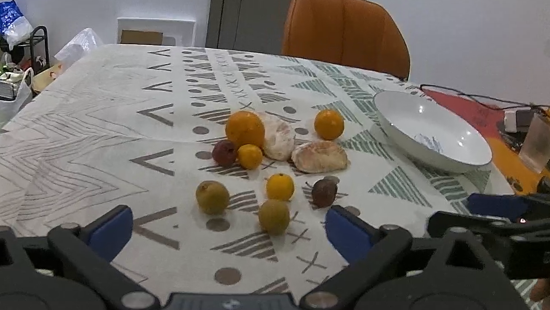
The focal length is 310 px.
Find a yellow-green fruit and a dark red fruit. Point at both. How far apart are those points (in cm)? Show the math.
Yellow-green fruit: pixel (211, 194), depth: about 24.3 cm
Dark red fruit: pixel (225, 150), depth: about 30.1 cm
Offset across the image: about 3.3 cm
Depth offset = 30.1 - 24.3 = 5.8 cm
Straight-line distance = sqrt(offset across the image^2 + depth offset^2) = sqrt(3.3^2 + 5.8^2) = 6.7 cm
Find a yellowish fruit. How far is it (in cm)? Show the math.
Location: (274, 213)
Edges: (258, 218), (289, 215)
Span in the image = sqrt((289 - 258)^2 + (218 - 215)^2) = 31 px
Real span: about 2.4 cm
Distance from the camera = focal length * real span / span in the image = 310 * 2.4 / 31 = 24.0 cm
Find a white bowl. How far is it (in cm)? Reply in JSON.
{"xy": [428, 133], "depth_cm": 43.5}
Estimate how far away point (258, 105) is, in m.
0.416
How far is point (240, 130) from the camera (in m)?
0.321
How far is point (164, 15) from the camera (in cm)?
169.8
